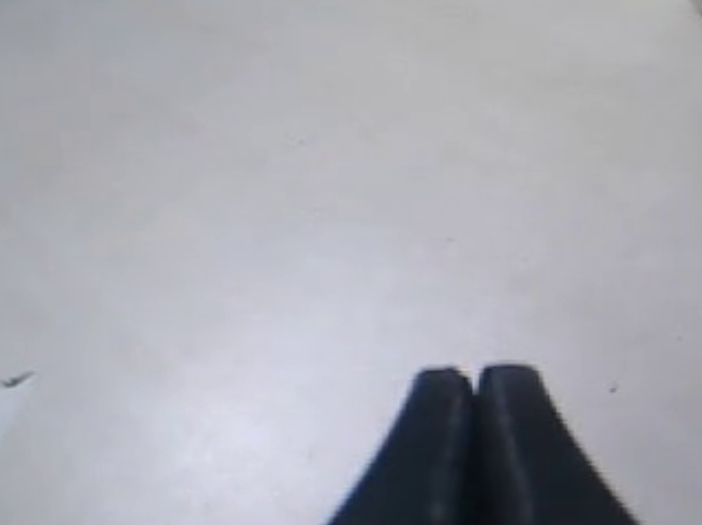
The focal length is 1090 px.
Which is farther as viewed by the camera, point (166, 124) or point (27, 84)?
point (27, 84)

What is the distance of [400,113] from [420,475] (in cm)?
52.8

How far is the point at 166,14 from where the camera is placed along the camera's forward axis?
806 mm

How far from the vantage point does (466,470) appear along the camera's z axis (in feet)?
0.311

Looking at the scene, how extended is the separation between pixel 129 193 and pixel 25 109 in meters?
0.165

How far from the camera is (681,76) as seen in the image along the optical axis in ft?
1.801

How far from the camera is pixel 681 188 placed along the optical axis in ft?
1.605

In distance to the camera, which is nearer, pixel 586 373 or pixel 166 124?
pixel 586 373

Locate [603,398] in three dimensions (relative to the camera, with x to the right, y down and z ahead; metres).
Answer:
(0.098, 0.053, 0.423)

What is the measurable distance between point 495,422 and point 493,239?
1.352 feet

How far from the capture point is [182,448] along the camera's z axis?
486mm

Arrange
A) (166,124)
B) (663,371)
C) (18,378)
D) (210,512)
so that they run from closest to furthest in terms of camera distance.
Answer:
(663,371), (210,512), (18,378), (166,124)

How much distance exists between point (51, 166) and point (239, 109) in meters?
0.122

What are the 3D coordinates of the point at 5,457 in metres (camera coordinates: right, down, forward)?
(-0.152, 0.085, 0.522)

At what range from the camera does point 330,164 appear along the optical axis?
0.599 m

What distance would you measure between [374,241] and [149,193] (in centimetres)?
16.3

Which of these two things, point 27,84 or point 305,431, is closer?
point 305,431

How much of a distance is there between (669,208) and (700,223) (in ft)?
0.060

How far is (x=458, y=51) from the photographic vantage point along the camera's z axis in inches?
25.13

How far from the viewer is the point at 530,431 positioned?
10.0cm

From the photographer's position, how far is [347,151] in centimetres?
60.2

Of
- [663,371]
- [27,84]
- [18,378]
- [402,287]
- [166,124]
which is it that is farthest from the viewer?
[27,84]

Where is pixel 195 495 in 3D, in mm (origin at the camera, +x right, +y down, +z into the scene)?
(-62, 93, 464)
